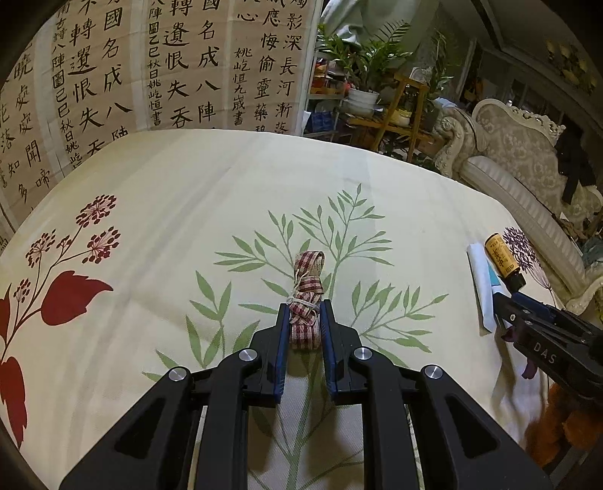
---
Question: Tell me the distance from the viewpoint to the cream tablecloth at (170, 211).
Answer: The depth is 17.7 cm.

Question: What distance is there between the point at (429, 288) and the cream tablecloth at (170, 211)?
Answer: approx 22.6 cm

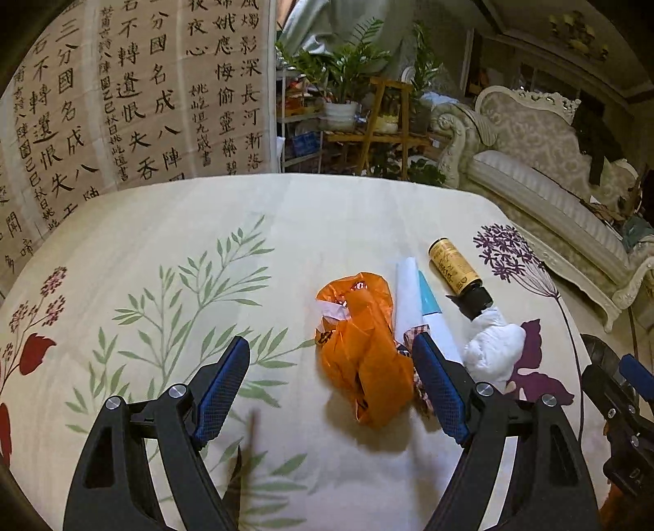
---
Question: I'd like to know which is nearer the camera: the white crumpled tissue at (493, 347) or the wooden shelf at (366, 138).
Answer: That would be the white crumpled tissue.

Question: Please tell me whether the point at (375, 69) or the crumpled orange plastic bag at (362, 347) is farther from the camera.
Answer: The point at (375, 69) is more distant.

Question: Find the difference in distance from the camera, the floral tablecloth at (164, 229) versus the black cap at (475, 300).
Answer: About 6.4 cm.

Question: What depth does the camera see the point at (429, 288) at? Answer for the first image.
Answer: Around 16.2 cm.

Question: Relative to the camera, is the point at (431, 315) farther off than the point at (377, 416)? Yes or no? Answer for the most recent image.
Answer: Yes

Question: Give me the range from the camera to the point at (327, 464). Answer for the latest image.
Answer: Looks like 10.0 cm.

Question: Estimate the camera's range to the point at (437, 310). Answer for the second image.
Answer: Around 16.3 cm.

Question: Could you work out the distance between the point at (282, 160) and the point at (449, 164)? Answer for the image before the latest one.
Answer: 149.3 cm

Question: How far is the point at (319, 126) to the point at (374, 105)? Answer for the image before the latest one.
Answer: roughly 38.0 cm

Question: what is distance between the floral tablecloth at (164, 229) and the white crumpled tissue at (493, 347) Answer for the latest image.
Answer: 31.2 cm

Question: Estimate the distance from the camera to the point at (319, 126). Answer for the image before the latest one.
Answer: Depth: 120.5 cm.

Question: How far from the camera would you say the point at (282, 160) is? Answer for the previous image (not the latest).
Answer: Roughly 25.8 cm.

